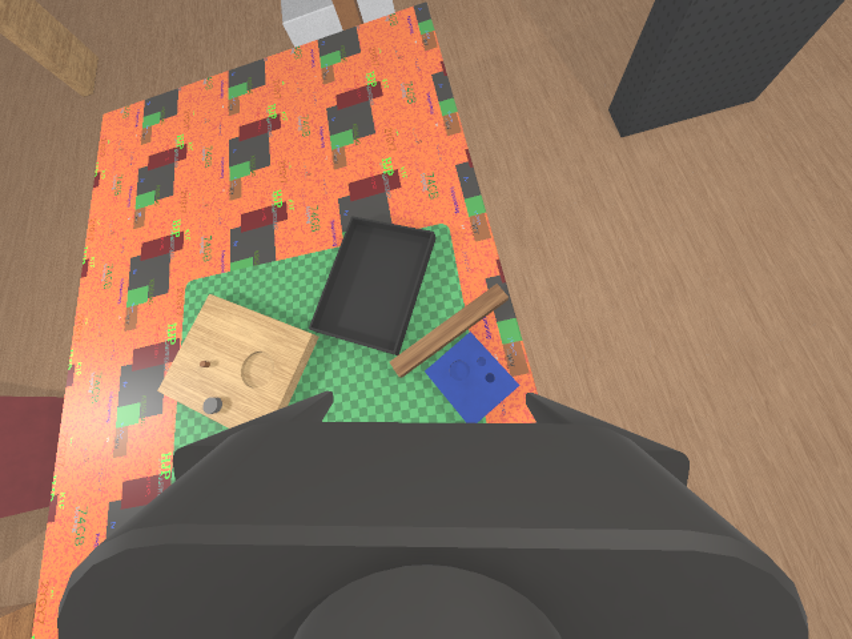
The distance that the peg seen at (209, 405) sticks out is 1 centimeter.
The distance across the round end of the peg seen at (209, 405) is 2 centimeters.
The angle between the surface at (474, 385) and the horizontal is 0°.
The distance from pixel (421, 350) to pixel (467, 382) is 7 centimeters.
